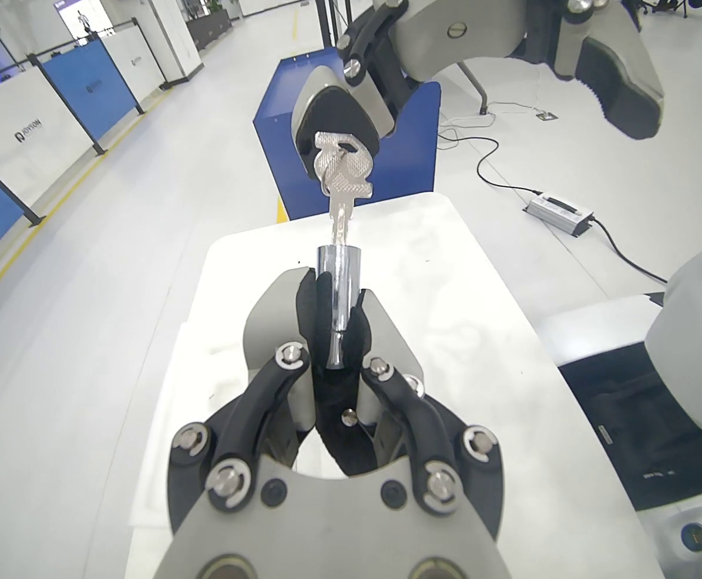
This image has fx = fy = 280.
[request] Answer this for the image: point 233,189 closer to the camera than point 142,56? Answer yes or no.
[reply] yes
[request] Checking: how far is point 335,153 from my camera right now? Reply in plain English.
[reply] That's 0.4 ft.
[request] Report the depth value at point 439,293. Reply in plain English.
[reply] 1.7 ft.
[request] how far apart point 439,293 and point 107,494
Reply in plain English.
[reply] They're about 4.3 ft apart.
[request] What is the depth value of point 47,289? Reply in plain English.
[reply] I'd say 5.5 ft.
[request] Is it the case that point 107,494 is closer to the camera than point 88,345? Answer yes or no.
[reply] yes
[request] How far do you reckon point 335,153 is from point 233,189? Reply in plain English.
[reply] It comes to 7.4 ft.
